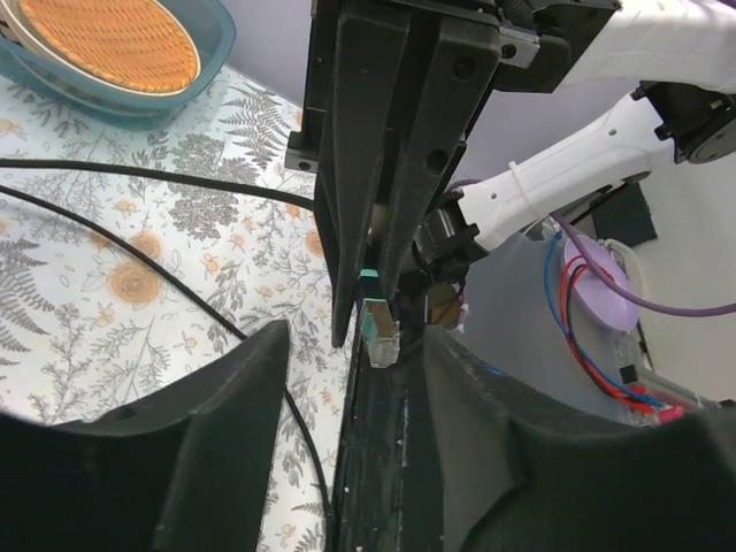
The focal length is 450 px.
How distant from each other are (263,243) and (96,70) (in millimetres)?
237

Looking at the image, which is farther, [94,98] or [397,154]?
[94,98]

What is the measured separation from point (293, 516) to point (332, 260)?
0.29 meters

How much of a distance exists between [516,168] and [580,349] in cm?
40.3

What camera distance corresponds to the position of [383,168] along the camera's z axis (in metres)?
0.17

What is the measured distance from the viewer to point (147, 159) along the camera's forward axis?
49.7cm

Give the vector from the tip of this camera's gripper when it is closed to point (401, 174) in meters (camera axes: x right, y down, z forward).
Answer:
(0.017, -0.057, 0.016)

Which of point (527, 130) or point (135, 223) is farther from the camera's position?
point (527, 130)

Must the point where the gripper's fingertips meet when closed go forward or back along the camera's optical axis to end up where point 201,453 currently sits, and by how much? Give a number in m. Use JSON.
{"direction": "back", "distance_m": 0.081}

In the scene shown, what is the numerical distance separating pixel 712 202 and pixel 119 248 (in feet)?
6.04

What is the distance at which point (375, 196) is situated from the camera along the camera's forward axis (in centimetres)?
17.1

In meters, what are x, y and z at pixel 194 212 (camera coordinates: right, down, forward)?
(-0.181, -0.075, 0.496)

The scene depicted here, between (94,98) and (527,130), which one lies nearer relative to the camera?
(94,98)

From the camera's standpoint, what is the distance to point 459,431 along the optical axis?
0.09 m

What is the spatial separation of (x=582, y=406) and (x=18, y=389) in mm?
696

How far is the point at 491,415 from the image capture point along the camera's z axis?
0.247ft

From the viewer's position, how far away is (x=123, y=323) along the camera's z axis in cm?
40.2

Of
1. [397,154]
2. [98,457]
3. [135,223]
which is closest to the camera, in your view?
[98,457]

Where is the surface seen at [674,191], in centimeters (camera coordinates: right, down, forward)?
(120.9, -34.0, 170.9)

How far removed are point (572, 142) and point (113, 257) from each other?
0.46 metres

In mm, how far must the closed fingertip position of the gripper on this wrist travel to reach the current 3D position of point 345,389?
351

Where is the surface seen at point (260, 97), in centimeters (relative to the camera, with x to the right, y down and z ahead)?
(-14.1, -26.1, 64.0)

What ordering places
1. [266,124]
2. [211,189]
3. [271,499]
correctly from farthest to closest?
[266,124] → [211,189] → [271,499]

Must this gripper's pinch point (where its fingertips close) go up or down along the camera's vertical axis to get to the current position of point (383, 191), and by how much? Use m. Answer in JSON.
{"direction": "up", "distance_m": 0.052}

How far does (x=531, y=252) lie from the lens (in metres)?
0.81

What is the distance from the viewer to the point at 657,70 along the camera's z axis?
0.31 metres

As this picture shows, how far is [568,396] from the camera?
2.209 ft
